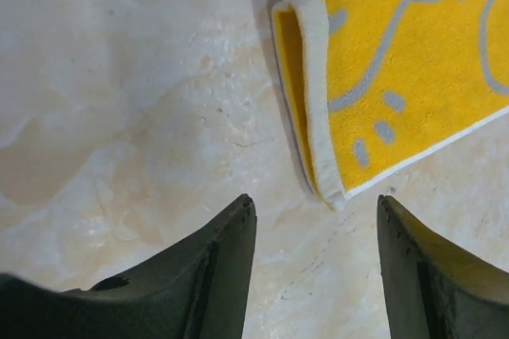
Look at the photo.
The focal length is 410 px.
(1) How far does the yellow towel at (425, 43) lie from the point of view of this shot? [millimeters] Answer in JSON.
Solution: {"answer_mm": 248}
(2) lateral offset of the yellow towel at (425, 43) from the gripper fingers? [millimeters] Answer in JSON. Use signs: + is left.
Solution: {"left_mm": -66}
